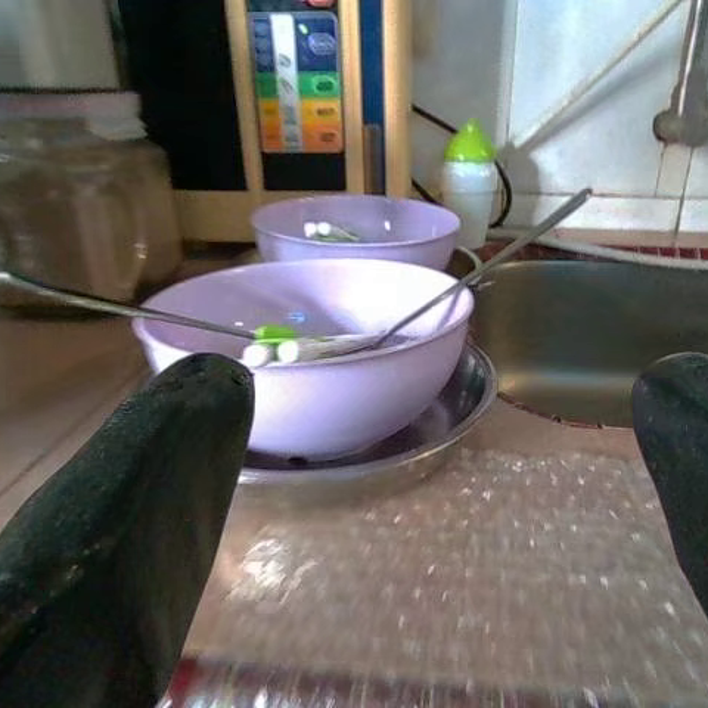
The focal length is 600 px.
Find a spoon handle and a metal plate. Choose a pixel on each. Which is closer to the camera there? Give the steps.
Spoon handle: pixel (168, 317), depth ≈ 25.1 cm
Metal plate: pixel (412, 453), depth ≈ 21.0 cm
Compare the depths: 21.0 < 25.1
Closer: metal plate
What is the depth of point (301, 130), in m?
0.47
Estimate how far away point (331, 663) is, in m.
0.17
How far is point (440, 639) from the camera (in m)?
0.18
